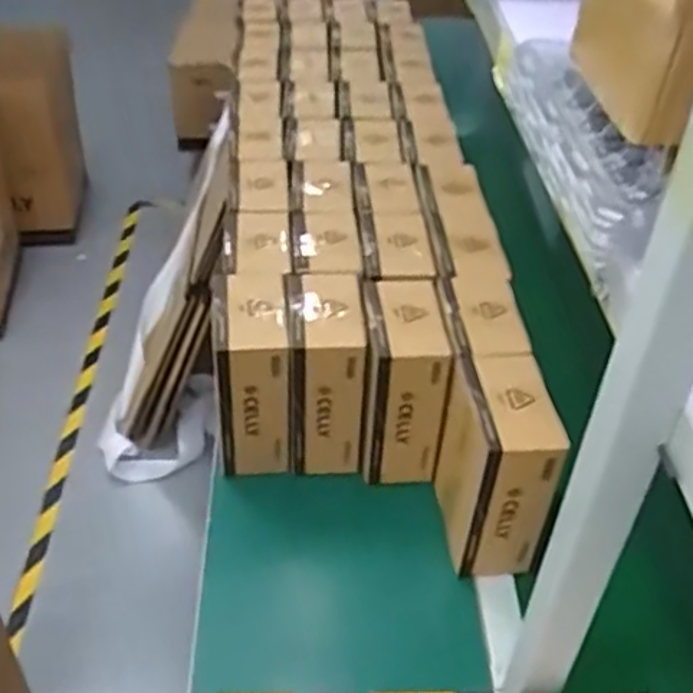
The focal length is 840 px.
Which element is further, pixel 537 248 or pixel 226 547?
pixel 226 547

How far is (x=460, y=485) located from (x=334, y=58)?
1035 mm

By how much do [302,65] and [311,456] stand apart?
2.917 ft

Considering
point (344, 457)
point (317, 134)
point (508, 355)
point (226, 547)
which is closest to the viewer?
point (508, 355)

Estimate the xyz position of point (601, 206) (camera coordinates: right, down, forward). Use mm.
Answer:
(181, -99, 606)

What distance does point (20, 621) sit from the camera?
173.8 centimetres

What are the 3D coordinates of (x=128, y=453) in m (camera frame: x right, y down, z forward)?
(-0.574, 0.282, 2.199)

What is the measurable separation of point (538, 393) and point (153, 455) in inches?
61.88

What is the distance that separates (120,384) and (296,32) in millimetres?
1157

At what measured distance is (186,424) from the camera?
2300 millimetres

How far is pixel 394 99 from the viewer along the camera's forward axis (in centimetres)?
148.6

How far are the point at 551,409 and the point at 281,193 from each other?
0.566m

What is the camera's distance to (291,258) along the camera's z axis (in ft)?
3.542

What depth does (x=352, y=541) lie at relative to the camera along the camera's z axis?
44.05 inches

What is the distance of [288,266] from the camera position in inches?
42.76

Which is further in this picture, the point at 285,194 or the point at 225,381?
the point at 285,194

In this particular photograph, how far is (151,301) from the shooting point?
2.308m

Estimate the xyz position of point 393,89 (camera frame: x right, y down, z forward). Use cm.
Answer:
(8.3, -45.8, 152.1)

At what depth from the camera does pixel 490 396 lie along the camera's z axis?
0.854m

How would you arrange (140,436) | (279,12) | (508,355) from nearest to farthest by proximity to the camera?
(508,355) → (279,12) → (140,436)

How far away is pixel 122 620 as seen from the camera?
6.039 feet

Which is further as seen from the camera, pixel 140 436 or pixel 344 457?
pixel 140 436

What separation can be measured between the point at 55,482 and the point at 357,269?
1.431m
